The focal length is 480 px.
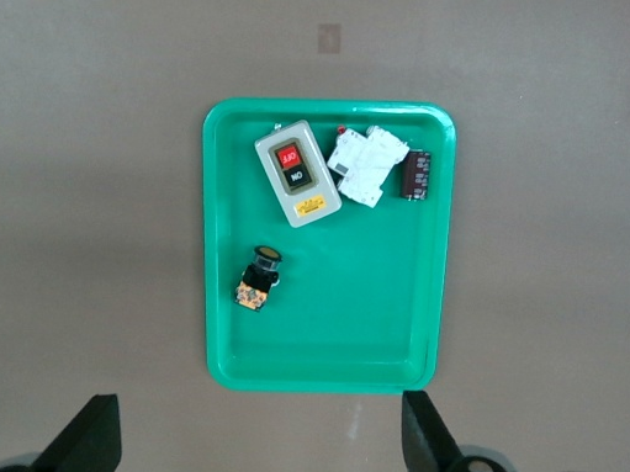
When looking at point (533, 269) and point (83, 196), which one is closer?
point (83, 196)

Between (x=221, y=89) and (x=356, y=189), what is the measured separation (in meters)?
0.18

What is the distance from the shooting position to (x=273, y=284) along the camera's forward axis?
20.87 inches

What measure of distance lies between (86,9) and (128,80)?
0.269 feet

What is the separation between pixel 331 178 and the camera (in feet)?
1.59

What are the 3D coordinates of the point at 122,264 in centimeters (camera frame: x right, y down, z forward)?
(-22.4, 3.3, 54.7)

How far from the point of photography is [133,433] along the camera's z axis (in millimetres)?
604

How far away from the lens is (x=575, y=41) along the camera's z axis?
0.50m

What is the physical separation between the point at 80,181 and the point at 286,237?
0.24 m

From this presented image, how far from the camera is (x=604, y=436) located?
62.5 centimetres

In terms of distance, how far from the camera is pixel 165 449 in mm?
611

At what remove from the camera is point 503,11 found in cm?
49.3

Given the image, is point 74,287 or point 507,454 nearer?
point 74,287

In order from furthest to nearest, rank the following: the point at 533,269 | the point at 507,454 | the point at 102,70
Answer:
the point at 507,454 > the point at 533,269 > the point at 102,70

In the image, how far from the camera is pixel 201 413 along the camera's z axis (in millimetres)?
599

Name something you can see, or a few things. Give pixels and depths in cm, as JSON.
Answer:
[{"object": "green tray", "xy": [388, 327], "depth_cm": 57.5}]

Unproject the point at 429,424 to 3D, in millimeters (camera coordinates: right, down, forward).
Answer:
(30, 50, 128)

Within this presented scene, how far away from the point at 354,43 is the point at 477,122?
0.16 metres
